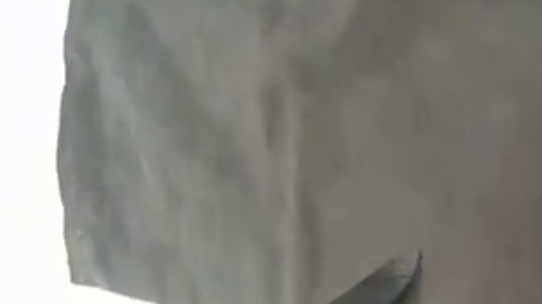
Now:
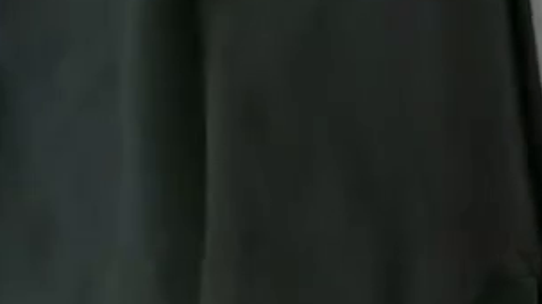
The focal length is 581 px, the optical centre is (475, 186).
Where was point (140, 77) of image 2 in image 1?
out of view
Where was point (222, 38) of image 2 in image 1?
out of view
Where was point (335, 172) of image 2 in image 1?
out of view
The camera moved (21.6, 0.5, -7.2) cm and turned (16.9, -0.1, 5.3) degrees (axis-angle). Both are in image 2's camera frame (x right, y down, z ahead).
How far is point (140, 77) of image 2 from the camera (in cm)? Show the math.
Match in image 1: out of view, so can't triangulate
Estimated depth ≈ 16.6 cm
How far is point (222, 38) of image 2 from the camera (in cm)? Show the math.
Match in image 1: out of view, so can't triangulate
Estimated depth ≈ 15.9 cm
